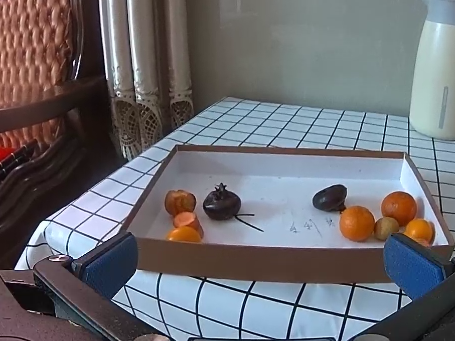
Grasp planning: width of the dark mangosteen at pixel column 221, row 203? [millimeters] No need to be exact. 40 millimeters
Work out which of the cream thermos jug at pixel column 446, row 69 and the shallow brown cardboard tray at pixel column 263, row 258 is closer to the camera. The shallow brown cardboard tray
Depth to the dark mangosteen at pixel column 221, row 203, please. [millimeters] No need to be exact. 424 millimeters
